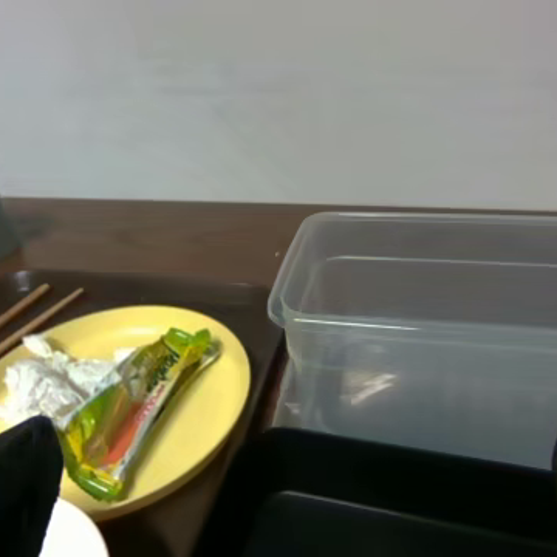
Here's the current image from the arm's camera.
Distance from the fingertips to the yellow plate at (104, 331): 339 mm.
